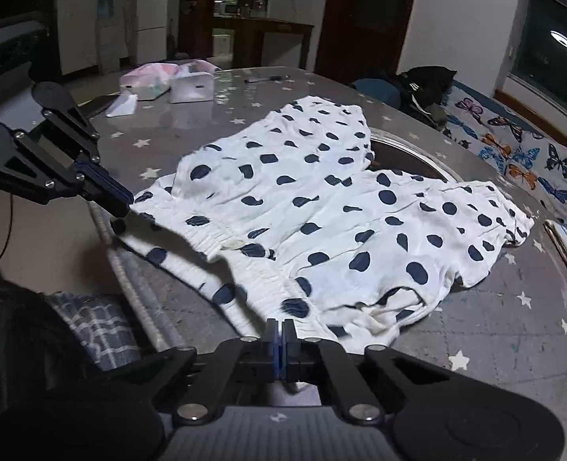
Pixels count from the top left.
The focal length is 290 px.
In terms of distance to the camera, which is greater: the spot at pixel (420, 369) or the gathered elastic waistband located at (247, 274)?
=> The gathered elastic waistband located at (247, 274)
is the spot at pixel (69, 58) nearer to camera compared to the spot at pixel (402, 417)
=> No
What distance separates the spot at pixel (86, 42) from the camera?
=> Roughly 2.92 meters
The spot at pixel (69, 58) to the gathered elastic waistband located at (247, 274), how far?
=> Roughly 4.88 meters
The spot at pixel (83, 234) or the spot at pixel (77, 86): which one is farther away from the camera?
=> The spot at pixel (77, 86)
